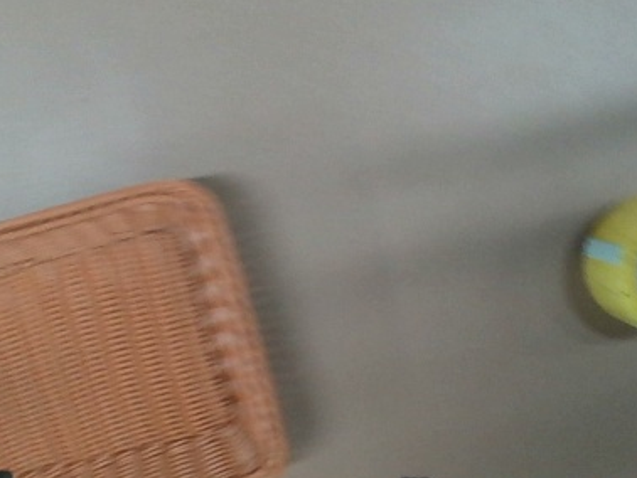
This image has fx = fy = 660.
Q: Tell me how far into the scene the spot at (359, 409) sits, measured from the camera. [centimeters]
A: 53.8 centimeters
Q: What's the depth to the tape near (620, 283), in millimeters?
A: 498 millimeters
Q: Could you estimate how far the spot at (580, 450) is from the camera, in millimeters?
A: 560 millimeters
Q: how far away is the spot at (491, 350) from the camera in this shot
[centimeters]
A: 54.2 centimeters
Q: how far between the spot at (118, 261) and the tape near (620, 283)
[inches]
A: 14.8 inches
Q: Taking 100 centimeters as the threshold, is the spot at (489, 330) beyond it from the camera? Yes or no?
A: no
